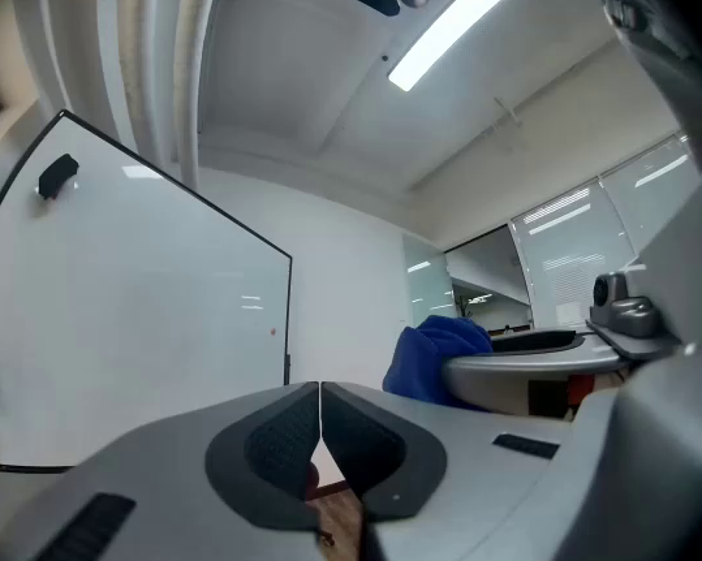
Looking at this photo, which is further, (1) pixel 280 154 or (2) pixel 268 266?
(1) pixel 280 154

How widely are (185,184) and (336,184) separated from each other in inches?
68.19

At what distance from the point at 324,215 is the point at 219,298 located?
4.337ft

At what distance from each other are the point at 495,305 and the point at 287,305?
4.582 metres

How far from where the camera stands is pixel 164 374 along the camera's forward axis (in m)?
0.402

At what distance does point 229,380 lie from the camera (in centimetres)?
62.9

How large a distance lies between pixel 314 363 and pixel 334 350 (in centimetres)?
18.0

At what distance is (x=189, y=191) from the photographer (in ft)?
1.830

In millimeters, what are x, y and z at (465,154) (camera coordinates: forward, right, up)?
(2303, 1611, 1729)

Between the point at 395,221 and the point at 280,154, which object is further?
the point at 395,221

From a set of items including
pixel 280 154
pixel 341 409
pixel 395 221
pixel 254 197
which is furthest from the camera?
pixel 395 221

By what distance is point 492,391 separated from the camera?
79 mm

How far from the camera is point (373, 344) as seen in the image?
161.9 cm

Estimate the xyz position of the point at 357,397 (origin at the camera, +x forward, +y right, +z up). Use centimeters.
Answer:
(8.2, 0.4, -5.4)

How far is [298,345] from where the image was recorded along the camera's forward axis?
128.2 cm

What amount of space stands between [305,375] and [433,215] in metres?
2.710

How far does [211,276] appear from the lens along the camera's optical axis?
633 millimetres

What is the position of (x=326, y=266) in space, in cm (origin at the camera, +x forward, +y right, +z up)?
(158.8, -20.0, 11.8)

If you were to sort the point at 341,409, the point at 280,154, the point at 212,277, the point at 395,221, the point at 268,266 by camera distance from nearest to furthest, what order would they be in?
the point at 341,409, the point at 212,277, the point at 268,266, the point at 280,154, the point at 395,221

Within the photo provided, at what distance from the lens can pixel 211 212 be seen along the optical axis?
65.5 centimetres

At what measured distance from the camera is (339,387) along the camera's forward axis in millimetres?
94

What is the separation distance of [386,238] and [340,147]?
127.7 cm
